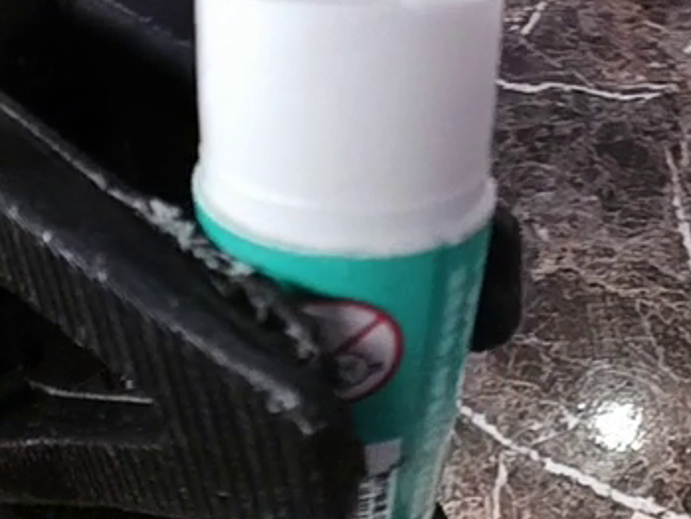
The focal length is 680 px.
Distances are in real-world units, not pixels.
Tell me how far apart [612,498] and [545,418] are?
0.058 m

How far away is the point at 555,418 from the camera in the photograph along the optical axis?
33.1 centimetres

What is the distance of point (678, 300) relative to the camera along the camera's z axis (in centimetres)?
32.3

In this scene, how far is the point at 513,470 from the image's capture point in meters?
0.330

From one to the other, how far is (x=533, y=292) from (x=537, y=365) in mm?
47

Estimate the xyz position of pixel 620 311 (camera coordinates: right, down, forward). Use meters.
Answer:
(0.145, 0.030, 0.340)

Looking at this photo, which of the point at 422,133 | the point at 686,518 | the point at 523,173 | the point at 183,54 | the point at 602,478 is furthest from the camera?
the point at 523,173

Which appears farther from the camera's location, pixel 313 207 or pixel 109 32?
pixel 109 32

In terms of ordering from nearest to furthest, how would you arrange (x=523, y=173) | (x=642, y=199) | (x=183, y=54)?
1. (x=183, y=54)
2. (x=642, y=199)
3. (x=523, y=173)

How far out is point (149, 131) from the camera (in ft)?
0.314

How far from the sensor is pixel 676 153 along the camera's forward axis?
0.366m

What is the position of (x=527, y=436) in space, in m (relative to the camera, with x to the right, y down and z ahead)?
(0.094, 0.092, 0.336)

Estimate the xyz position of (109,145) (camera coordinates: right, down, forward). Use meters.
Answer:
(-0.037, -0.017, 0.101)

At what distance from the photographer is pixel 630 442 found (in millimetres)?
300

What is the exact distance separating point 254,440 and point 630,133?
1.322 feet

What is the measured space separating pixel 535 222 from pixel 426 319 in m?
0.374

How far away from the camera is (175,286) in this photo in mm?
47

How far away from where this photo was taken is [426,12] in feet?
0.132

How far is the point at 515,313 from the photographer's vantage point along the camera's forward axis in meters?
0.067

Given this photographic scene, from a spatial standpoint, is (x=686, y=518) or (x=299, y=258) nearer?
(x=299, y=258)

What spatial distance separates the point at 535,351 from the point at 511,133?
0.170 metres

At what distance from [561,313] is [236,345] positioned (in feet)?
1.125

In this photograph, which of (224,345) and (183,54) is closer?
(224,345)
